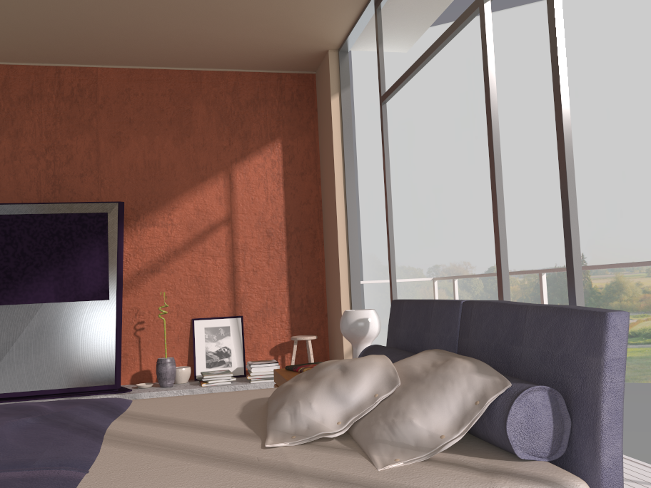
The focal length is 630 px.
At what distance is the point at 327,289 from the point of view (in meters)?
6.02

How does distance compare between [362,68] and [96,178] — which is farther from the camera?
[362,68]

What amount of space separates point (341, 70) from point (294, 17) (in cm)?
81

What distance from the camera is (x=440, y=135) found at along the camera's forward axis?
22724mm

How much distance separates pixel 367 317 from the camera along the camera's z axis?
332cm

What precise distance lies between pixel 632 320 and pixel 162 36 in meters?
18.5

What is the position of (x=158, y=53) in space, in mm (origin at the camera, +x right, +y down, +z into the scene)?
(-1460, -1666, 5576)

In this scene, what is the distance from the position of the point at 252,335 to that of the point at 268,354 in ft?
0.78

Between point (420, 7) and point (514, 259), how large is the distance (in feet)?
57.6

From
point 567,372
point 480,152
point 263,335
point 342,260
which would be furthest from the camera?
point 480,152

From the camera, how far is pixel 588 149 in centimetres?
2041

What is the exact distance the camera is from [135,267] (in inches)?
225

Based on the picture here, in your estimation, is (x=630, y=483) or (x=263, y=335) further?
(x=263, y=335)

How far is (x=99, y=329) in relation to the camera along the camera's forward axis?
204 inches

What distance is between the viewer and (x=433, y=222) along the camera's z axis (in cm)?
2269

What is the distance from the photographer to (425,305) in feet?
8.86

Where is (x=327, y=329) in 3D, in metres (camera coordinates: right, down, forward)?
(0.02, 0.82, 6.04)

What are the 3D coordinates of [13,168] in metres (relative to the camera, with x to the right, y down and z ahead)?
(-2.72, -0.66, 5.56)

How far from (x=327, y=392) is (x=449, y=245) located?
20.8 metres

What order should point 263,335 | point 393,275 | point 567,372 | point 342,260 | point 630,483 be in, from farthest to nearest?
point 263,335
point 342,260
point 393,275
point 630,483
point 567,372

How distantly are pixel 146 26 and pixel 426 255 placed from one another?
18579 millimetres

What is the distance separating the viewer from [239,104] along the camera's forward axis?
604 centimetres

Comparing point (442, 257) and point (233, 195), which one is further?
point (442, 257)
